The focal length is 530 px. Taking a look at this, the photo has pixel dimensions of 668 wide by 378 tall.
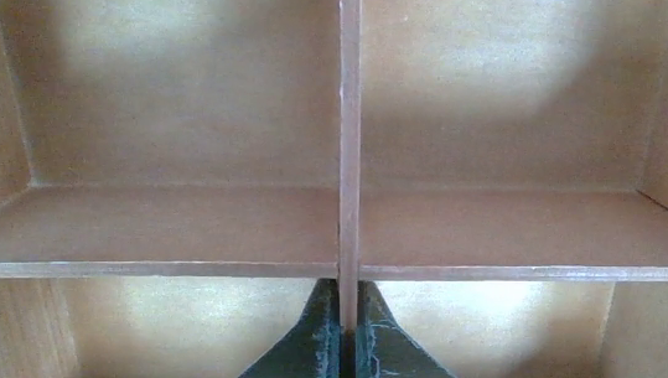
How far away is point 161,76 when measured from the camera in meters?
0.176

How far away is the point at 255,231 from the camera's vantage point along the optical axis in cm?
15.0

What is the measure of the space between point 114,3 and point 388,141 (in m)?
0.095

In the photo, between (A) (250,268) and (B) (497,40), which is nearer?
(A) (250,268)

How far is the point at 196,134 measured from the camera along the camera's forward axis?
181 mm

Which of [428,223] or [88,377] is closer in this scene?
[428,223]

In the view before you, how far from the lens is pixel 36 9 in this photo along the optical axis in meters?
0.170

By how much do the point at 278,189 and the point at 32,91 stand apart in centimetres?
8.4

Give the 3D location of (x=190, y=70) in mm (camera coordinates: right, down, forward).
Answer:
(-46, -38, 176)

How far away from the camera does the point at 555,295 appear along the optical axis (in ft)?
0.629

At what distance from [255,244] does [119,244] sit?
0.117 feet

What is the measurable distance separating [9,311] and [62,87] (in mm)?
73

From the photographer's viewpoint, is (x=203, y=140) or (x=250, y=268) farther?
(x=203, y=140)

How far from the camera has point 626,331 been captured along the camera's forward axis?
186 millimetres

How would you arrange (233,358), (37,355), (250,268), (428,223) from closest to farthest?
(250,268), (428,223), (37,355), (233,358)

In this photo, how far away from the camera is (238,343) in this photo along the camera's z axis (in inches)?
7.85

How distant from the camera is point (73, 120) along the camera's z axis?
0.590ft

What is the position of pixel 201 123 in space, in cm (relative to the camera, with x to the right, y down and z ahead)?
(-4.4, -2.1, 18.0)

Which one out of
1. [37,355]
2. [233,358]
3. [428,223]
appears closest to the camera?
[428,223]

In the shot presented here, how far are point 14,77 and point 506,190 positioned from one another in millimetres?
166

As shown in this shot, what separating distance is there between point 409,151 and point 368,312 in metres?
0.082

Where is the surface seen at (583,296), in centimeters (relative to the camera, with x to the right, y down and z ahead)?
(9.4, 4.1, 19.4)

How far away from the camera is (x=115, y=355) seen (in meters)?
0.203
